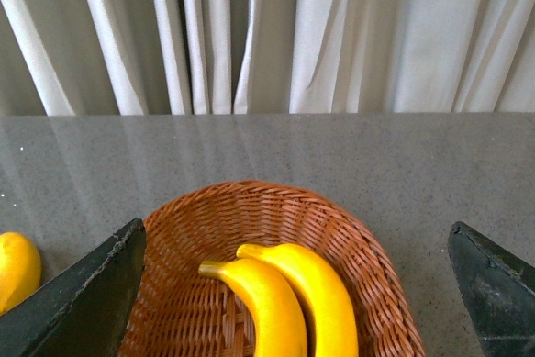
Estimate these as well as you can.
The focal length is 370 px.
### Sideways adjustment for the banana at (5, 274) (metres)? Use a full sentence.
With respect to the gripper tips, the lateral displacement of the banana at (5, 274) is 0.240 metres to the left.

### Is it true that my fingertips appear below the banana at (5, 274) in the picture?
No.

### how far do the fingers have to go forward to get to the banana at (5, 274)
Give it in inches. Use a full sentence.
In the gripper's forward direction, the gap from the tips to the banana at (5, 274) measures 5.7 inches.

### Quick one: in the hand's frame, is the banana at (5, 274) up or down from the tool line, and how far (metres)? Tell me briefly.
You'd move 0.188 metres down.

